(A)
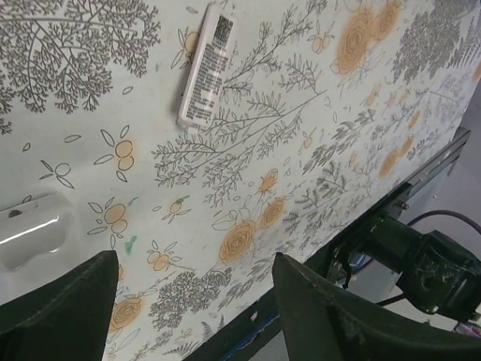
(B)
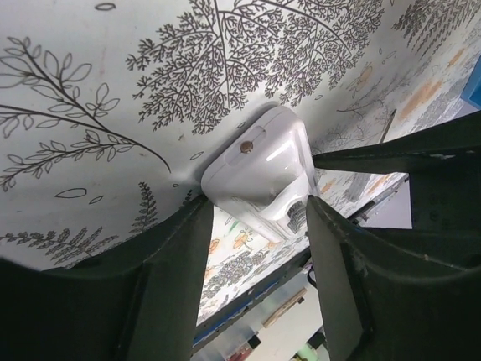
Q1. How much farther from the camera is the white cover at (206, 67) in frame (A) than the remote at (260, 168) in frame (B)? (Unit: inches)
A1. 1.9

